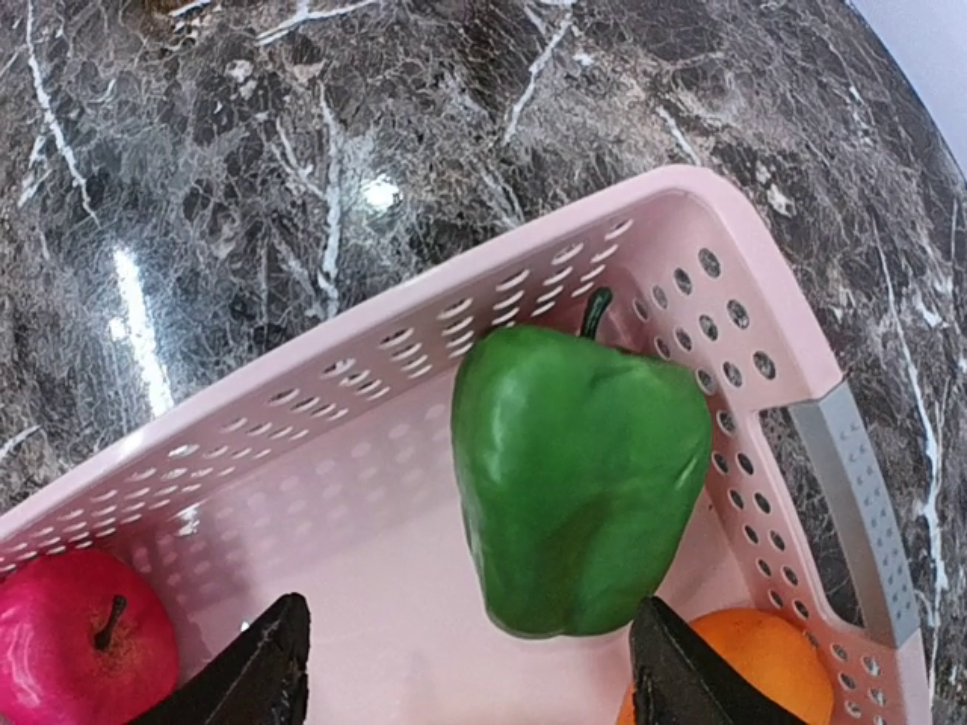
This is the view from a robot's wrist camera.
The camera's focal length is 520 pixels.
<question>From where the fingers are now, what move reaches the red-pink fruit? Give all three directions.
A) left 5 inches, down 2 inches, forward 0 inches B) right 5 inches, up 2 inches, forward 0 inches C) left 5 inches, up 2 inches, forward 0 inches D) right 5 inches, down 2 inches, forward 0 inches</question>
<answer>A</answer>
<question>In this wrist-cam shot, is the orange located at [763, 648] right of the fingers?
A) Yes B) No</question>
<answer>A</answer>
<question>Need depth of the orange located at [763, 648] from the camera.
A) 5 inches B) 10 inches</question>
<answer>A</answer>
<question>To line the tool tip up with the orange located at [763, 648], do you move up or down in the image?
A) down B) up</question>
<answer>A</answer>
